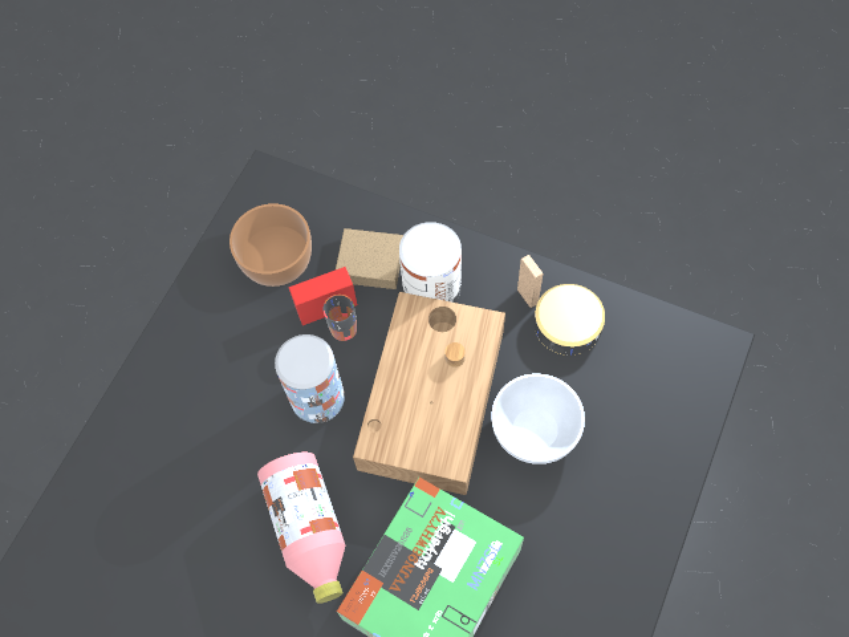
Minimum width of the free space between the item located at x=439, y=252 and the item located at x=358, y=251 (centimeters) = 0.9 centimetres
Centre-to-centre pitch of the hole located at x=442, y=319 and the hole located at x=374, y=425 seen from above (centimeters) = 15.6 centimetres
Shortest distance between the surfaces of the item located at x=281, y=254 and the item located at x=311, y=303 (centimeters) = 3.2 centimetres
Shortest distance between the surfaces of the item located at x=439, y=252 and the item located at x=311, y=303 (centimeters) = 6.1 centimetres
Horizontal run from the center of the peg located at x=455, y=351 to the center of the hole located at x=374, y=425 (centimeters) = 12.6 centimetres
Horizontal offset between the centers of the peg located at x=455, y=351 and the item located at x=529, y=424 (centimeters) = 11.9 centimetres
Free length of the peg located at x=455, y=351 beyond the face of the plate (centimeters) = 1.8 centimetres
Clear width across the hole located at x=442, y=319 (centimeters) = 3.4 centimetres
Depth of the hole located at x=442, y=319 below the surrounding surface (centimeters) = 4.5 centimetres
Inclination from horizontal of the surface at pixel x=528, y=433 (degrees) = 0 degrees
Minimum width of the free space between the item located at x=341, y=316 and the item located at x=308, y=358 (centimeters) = 4.6 centimetres
